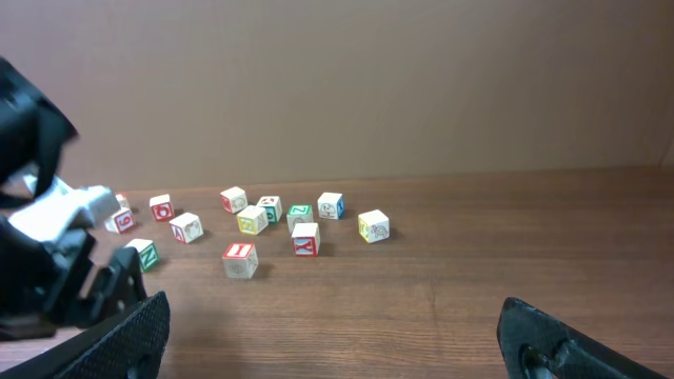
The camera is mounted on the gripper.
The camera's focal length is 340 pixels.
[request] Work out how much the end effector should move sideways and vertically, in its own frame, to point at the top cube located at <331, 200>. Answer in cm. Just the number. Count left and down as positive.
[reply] (+0.6, +15.3)
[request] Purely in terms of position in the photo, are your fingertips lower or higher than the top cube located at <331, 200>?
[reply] lower
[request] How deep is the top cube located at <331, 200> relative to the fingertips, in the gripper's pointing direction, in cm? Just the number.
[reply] 37.7
